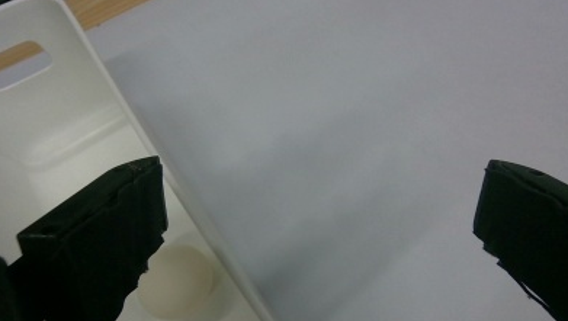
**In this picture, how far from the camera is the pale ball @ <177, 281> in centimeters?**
About 17.5 centimetres from the camera.

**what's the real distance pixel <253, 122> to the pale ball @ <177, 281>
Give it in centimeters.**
I get 12.6 centimetres.

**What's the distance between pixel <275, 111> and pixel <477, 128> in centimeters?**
Straight line: 15.5 centimetres.

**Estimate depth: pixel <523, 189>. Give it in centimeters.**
It's about 7.0 centimetres away.

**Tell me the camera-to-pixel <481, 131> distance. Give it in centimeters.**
I'd say 23.4 centimetres.

